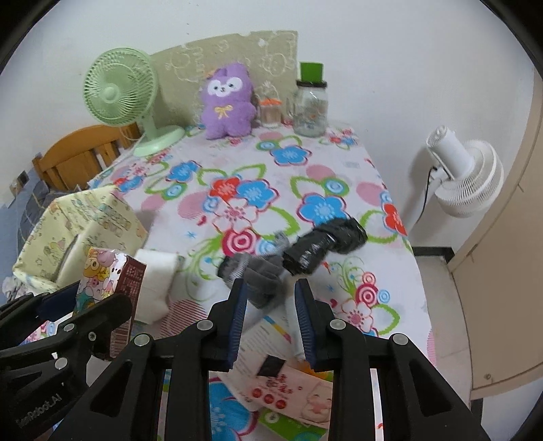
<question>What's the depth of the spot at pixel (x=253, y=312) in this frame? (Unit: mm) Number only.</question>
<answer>203</answer>
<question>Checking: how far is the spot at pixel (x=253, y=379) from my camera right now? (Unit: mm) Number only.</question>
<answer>140</answer>
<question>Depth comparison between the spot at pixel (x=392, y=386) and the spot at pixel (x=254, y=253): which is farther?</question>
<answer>spot at pixel (x=254, y=253)</answer>
